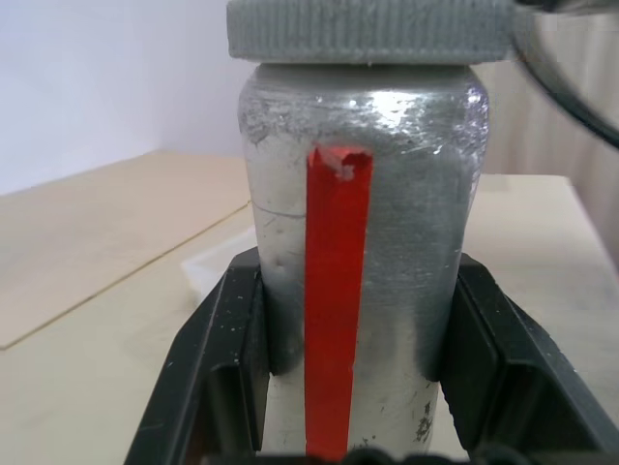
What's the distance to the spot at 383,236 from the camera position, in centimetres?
Roughly 6.2 cm.
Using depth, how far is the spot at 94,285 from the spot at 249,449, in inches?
Roughly 12.1 in.
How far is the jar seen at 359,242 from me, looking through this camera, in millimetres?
Roughly 59 mm.
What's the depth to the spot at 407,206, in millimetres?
Roughly 60 mm.
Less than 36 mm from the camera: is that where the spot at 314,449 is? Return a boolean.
False
